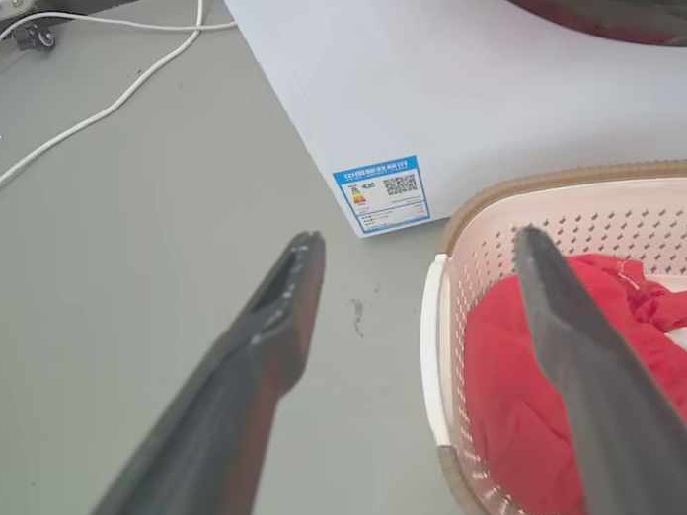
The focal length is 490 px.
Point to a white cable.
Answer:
(2, 169)

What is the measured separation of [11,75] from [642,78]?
3.336 ft

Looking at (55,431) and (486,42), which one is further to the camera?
(55,431)

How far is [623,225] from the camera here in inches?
14.78

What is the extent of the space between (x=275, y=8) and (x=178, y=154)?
1.595 feet

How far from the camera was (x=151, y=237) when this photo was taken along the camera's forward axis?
0.656 meters

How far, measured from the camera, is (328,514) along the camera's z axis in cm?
44.9

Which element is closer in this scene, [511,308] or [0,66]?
[511,308]

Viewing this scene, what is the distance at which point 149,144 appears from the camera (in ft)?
2.413

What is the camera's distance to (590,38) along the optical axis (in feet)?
0.940

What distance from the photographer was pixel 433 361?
28.7 centimetres

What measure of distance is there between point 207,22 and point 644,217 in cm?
76.3

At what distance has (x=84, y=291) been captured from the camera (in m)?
0.651

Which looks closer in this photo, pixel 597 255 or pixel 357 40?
pixel 357 40

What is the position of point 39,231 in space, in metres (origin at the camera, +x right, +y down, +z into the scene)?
(-0.402, -0.038, 0.723)

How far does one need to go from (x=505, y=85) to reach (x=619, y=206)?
0.137 m

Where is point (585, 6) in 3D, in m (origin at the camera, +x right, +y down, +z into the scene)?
(0.124, -0.131, 0.224)

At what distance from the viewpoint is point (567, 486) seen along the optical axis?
334mm
